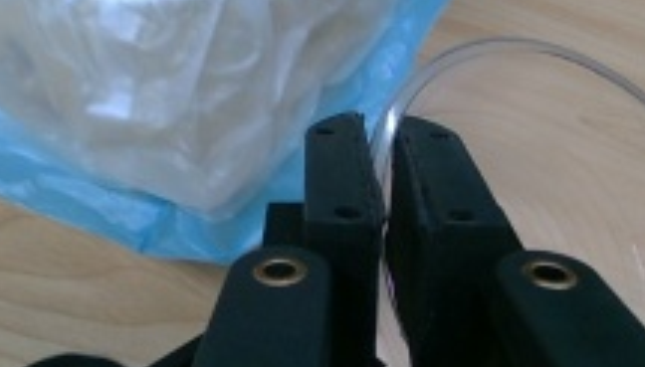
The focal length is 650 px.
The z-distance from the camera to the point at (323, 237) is eight centimetres.
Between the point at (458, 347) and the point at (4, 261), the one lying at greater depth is the point at (4, 261).
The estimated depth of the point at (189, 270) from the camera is twenty-six centimetres.
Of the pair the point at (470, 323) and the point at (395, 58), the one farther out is the point at (395, 58).
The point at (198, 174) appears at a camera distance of sixteen centimetres.
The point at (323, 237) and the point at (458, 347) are two centimetres apart.
